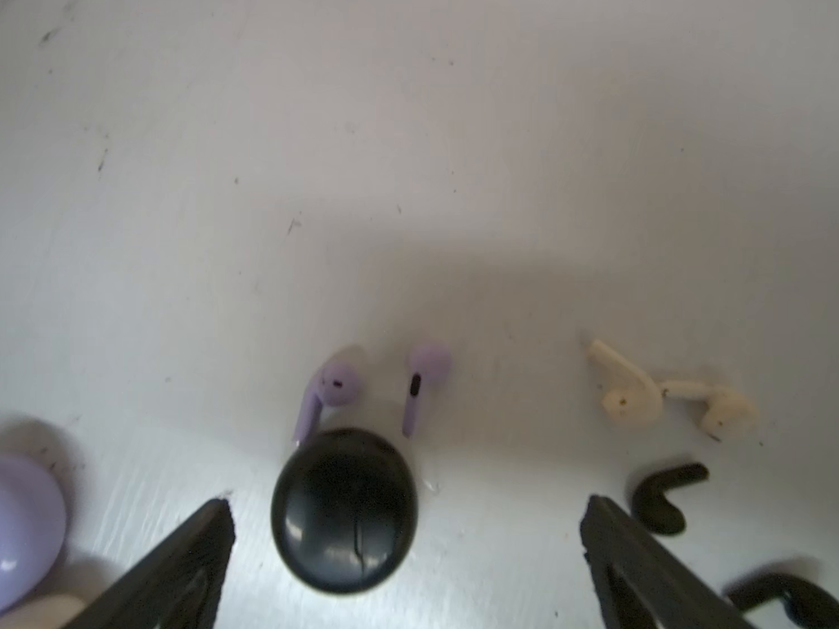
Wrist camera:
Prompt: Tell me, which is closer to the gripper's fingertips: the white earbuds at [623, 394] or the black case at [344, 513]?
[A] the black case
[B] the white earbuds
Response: [A]

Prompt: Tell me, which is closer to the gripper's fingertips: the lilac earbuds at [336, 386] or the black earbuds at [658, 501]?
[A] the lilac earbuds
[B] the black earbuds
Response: [A]

